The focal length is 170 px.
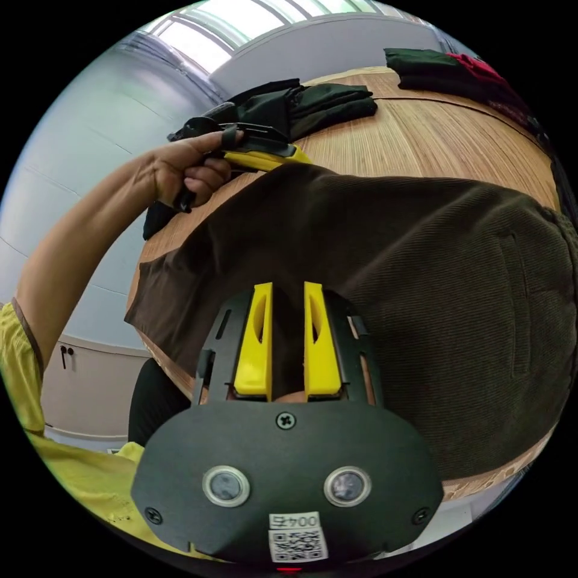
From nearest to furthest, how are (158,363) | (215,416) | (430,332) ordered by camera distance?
(215,416), (430,332), (158,363)

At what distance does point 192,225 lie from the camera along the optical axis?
1.442 ft

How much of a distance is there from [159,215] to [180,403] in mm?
744

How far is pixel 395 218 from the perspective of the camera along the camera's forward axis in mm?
132

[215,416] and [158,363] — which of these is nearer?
[215,416]

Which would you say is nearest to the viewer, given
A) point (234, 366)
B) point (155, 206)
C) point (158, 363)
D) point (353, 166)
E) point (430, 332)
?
point (234, 366)

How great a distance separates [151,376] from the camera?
0.371 meters

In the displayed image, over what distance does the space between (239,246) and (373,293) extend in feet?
0.566

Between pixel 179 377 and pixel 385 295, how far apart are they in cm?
39.8

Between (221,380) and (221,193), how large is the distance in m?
0.489

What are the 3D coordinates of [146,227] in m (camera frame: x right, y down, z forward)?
(-0.723, -0.330, 0.619)

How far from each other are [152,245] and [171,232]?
0.230 metres

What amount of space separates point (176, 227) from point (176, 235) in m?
0.061

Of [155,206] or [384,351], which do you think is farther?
[155,206]

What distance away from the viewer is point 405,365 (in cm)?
10.4

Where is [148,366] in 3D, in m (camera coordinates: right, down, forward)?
(-0.450, 0.231, 0.390)

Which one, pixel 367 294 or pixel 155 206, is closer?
pixel 367 294

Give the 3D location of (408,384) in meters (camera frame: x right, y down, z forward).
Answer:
(0.092, 0.070, 0.098)

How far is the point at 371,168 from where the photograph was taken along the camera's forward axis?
0.642 feet

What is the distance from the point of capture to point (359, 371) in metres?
0.066

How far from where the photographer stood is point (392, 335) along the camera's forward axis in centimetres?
11.6

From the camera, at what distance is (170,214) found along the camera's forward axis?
56.5 cm

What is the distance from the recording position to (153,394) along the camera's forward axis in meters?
0.343
